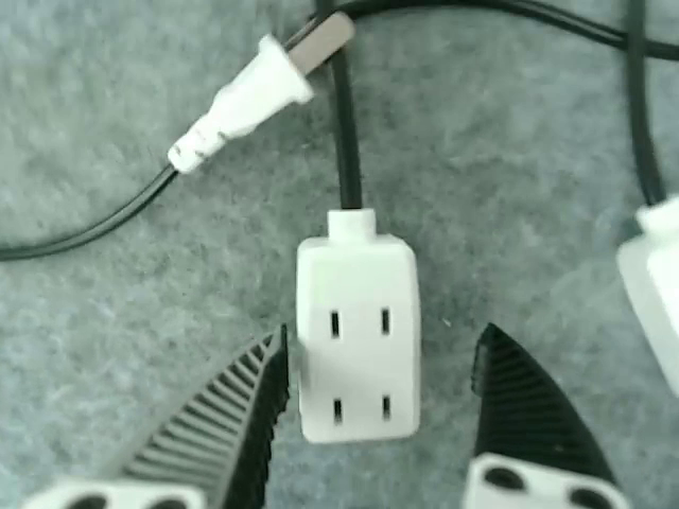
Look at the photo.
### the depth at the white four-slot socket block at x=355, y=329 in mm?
About 120 millimeters

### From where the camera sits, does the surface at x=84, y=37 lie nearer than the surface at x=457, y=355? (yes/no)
Yes

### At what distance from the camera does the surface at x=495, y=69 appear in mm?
About 133 millimeters

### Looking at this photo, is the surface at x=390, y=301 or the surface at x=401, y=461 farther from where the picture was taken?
The surface at x=401, y=461

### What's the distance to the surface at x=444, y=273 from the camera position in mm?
About 148 millimeters

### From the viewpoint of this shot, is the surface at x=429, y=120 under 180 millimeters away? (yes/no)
Yes

